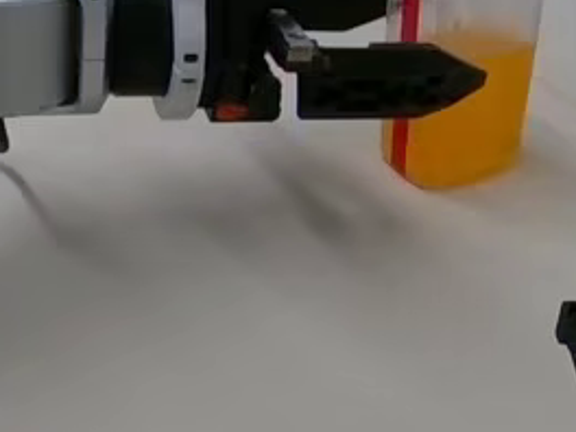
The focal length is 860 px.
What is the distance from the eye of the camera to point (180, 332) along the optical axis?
0.322m

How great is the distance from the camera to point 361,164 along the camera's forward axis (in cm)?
42.9

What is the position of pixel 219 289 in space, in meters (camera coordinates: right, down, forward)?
(-0.028, 0.029, 0.345)

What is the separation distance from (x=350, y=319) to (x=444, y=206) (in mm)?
93

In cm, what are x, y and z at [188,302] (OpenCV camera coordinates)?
(-3.9, 3.4, 33.7)

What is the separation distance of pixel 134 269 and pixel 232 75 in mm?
89

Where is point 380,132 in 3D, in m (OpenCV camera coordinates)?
(0.044, -0.040, 0.425)

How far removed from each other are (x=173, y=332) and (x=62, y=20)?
12.2 centimetres

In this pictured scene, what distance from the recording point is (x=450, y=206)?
39.7cm

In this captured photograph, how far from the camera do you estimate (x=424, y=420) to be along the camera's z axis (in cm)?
28.6

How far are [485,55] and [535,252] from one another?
8.5 centimetres

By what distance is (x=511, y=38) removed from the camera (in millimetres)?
376

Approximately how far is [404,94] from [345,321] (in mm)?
93

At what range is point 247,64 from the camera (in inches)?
13.41

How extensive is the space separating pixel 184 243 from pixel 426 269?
10.2cm

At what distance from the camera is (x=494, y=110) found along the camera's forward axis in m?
0.392

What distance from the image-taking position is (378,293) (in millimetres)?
342

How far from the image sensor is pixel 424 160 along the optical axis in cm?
40.0
